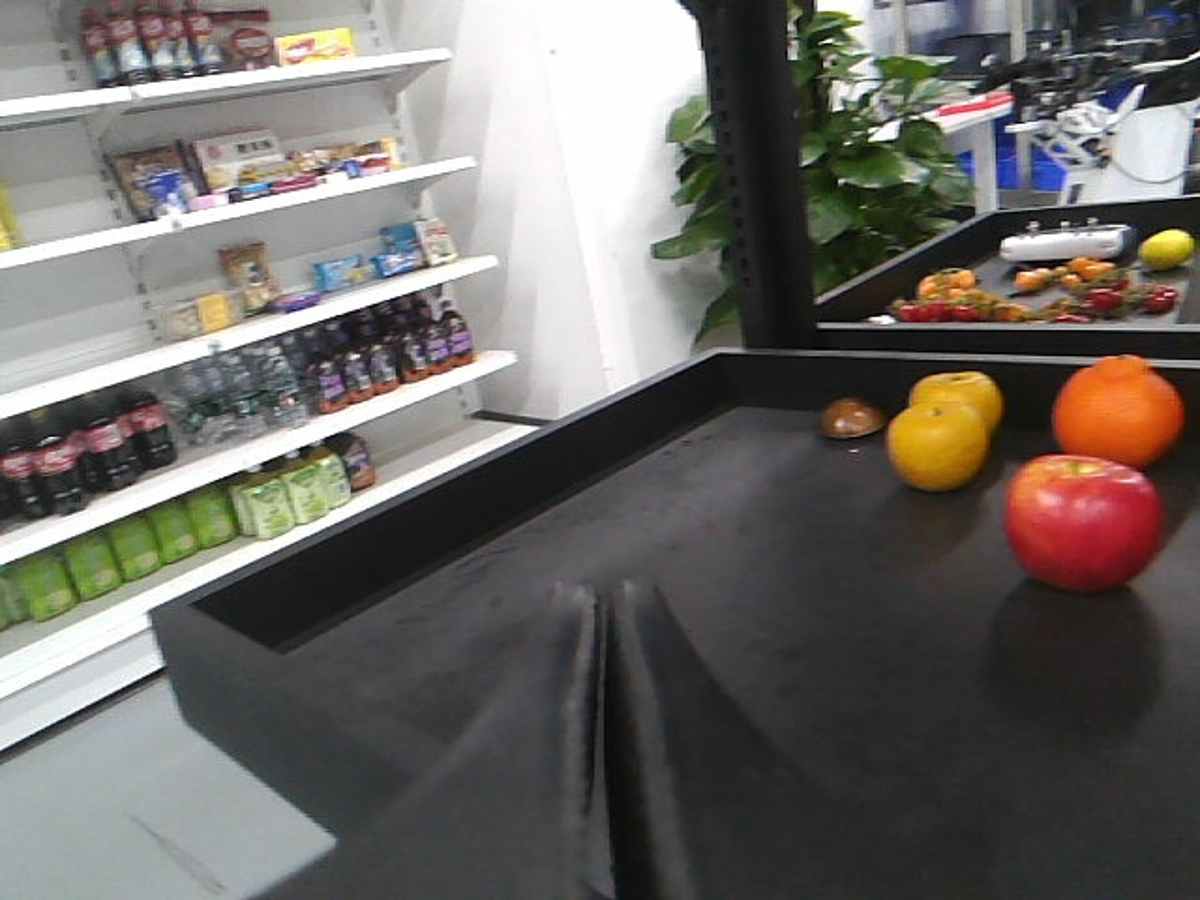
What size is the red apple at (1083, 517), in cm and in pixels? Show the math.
Actual size ~ 9.2 cm
Edges: (1083, 456), (1083, 591)
Size in pixels = 591 - 456 = 135 px
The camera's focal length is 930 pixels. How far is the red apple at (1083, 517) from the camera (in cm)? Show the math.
Depth = focal length * actual size / size in pixels = 930 * 9.2 / 135 = 63.4 cm
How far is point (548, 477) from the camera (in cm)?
97.9
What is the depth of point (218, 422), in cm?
255.8
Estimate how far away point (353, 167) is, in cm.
257.4
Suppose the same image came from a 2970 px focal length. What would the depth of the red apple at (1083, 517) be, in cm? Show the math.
Depth = focal length * actual size / size in pixels = 2970 * 9.2 / 135 = 202.4 cm
